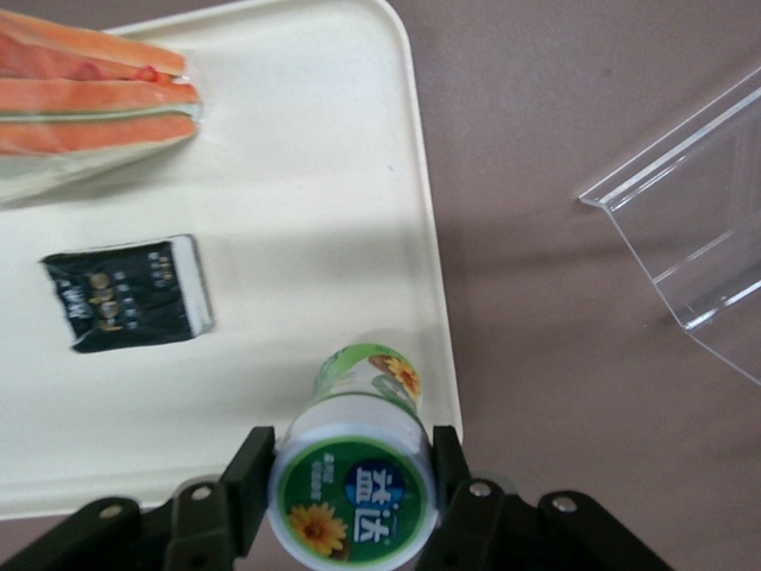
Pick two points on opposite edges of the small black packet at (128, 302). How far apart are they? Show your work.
True span ≈ 5.3 cm
Edges: (120, 246), (135, 346)
Span in pixels = √((135 − 120)² + (346 − 246)²) = 101 px
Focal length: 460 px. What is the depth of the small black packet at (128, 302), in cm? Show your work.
Distance = focal length × true span ÷ span in pixels = 460 × 5.3 ÷ 101 = 24.1 cm
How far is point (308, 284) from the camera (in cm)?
25.6
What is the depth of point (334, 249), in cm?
24.9
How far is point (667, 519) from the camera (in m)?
0.28
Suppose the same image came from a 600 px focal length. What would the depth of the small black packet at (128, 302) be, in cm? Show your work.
Distance = focal length × true span ÷ span in pixels = 600 × 5.3 ÷ 101 = 31.5 cm
